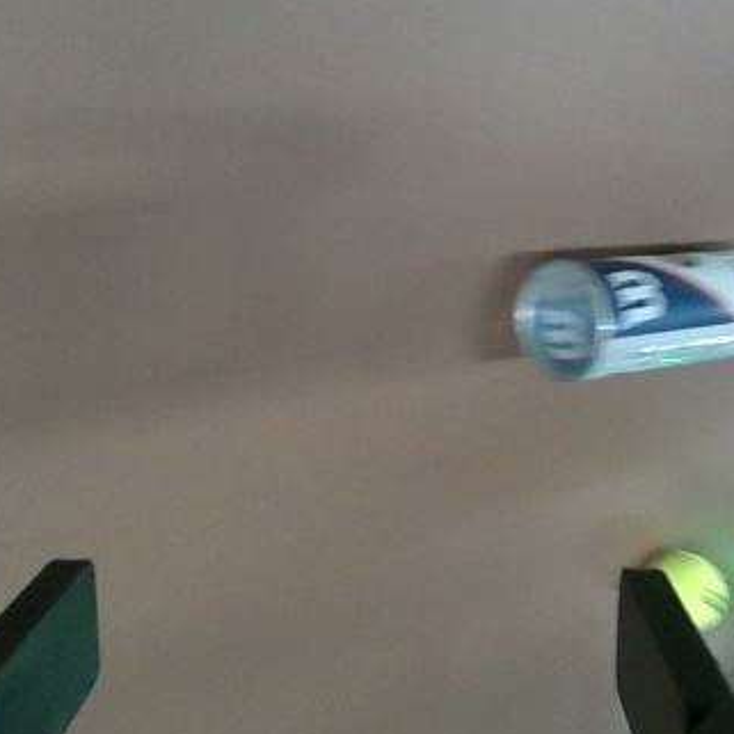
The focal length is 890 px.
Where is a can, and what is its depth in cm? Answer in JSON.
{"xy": [613, 316], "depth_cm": 54.7}
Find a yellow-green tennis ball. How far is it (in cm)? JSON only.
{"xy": [698, 581], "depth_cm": 78.6}
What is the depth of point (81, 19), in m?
0.37
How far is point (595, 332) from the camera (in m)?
0.55
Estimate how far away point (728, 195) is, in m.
0.64
